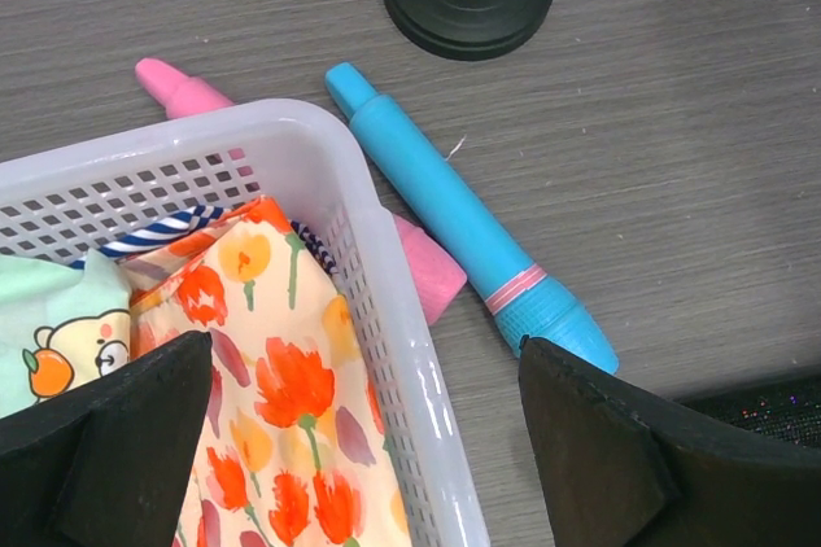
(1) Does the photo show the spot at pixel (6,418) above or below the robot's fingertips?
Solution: In the photo, the spot at pixel (6,418) is below the robot's fingertips.
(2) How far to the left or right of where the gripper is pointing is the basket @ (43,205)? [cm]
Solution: Just about 14.5 cm to the left.
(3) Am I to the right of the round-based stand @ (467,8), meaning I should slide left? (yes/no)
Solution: no
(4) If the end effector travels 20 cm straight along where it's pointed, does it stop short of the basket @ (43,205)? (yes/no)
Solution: no
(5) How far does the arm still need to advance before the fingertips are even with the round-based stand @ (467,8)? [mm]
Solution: 266 mm along the approach axis.
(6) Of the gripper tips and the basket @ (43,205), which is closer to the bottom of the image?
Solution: The gripper tips are nearer the bottom of the image than the basket @ (43,205).
